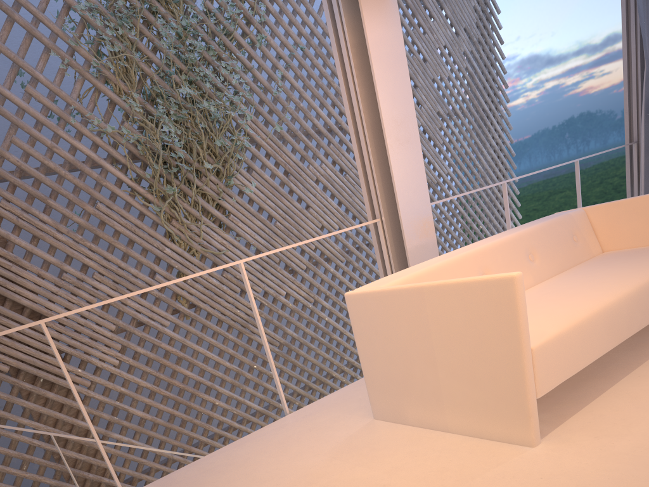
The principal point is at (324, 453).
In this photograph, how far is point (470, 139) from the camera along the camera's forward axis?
176 inches

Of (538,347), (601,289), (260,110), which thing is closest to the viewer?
(538,347)

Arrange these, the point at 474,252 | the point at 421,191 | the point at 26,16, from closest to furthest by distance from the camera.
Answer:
the point at 474,252 → the point at 421,191 → the point at 26,16

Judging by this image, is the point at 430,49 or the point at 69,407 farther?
the point at 430,49

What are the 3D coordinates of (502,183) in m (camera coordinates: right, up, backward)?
(0.73, 1.11, -2.14)

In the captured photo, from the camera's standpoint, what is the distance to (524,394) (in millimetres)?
1027

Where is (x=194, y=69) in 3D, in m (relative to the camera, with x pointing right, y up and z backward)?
(-0.71, 2.09, -2.85)

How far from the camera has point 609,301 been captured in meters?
1.16

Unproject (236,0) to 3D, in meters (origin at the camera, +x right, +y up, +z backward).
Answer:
(-0.49, 2.51, -2.89)

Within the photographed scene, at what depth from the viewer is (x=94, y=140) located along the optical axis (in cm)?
250

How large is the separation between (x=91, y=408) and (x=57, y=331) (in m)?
0.40

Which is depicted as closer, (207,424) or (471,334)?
(471,334)

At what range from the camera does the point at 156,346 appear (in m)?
2.88

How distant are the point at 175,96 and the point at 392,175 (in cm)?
175

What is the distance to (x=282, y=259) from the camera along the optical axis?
3.31 m

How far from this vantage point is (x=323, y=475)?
1210 millimetres

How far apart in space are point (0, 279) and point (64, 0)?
1303 millimetres

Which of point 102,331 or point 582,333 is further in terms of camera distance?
point 102,331

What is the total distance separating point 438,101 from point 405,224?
3.21 metres

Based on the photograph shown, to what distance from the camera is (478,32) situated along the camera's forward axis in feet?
14.3

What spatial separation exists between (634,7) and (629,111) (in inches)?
16.6

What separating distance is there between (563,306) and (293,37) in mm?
3054

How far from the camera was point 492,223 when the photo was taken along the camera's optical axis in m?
4.95
